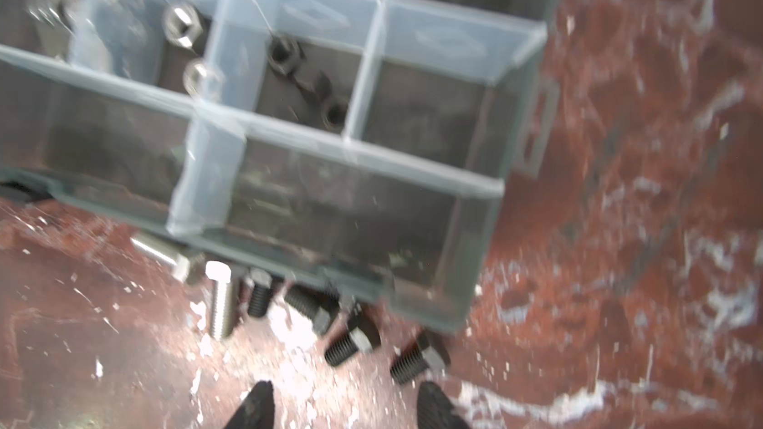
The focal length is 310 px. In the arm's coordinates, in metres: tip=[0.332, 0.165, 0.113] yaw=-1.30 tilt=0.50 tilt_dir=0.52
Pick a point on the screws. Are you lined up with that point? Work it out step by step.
Screws: at (221, 299)
Spot straight below the gripper: (359, 311)
Error right in the image ≈ -0.085 m
Error up in the image ≈ 0.006 m
Image right, in the arm's axes = (cos(yaw), sin(yaw)) = (cos(-1.30), sin(-1.30)) = (0.267, -0.964)
Image up, in the arm's axes = (-sin(yaw), cos(yaw)) = (0.964, 0.267)
Move = error right * image right + error up * image up = -0.085 * (0.267, -0.964) + 0.006 * (0.964, 0.267) = (-0.017, 0.084) m
Target = tip + move = (0.332, 0.165) + (-0.017, 0.084) = (0.315, 0.249) m
Distance to move = sqrt((-0.017)^2 + 0.084^2) = 0.086 m
Lined up (within 0.02 m)? 0.086 >= 0.02, so no
